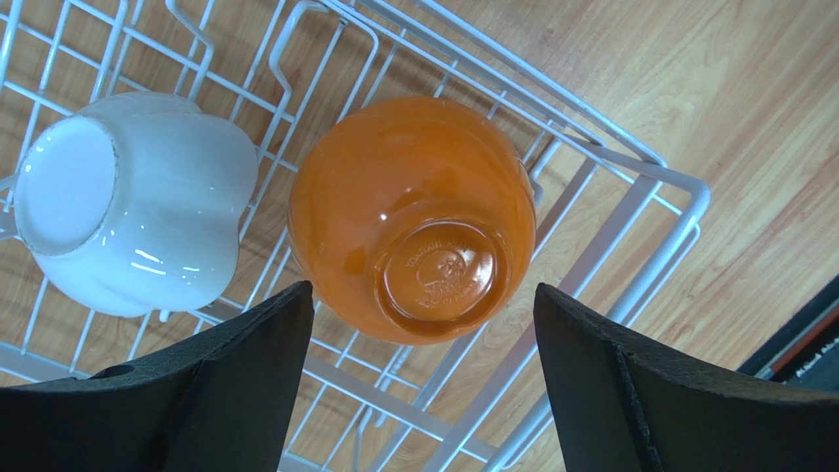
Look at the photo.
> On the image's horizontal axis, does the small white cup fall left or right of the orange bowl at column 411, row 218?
left
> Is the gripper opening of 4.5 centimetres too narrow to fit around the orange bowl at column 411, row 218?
yes
